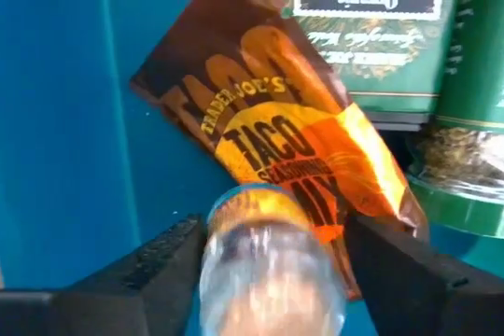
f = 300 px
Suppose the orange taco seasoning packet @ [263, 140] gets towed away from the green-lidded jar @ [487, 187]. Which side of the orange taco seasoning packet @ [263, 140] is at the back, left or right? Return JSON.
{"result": "right"}

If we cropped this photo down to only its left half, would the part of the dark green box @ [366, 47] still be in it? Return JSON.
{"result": "no"}

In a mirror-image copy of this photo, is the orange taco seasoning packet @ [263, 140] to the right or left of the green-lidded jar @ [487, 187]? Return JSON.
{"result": "right"}

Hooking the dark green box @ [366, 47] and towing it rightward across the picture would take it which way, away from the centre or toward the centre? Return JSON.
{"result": "away from the centre"}

